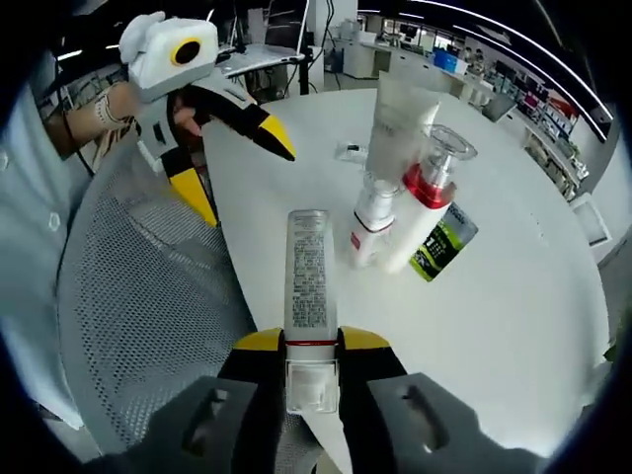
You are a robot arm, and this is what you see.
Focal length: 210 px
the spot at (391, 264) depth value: 8.4 inches.
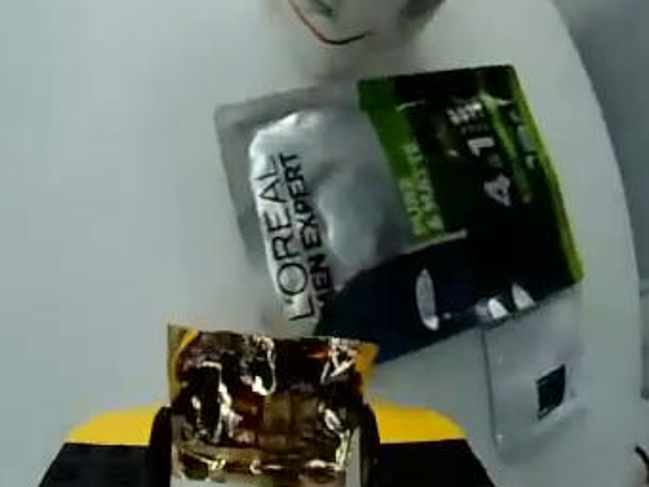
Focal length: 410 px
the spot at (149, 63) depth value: 6.1 inches.
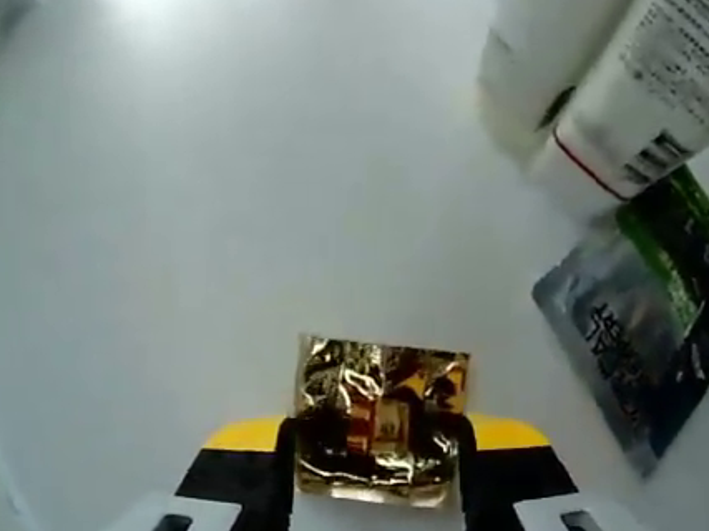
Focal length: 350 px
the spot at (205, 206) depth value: 5.8 inches.
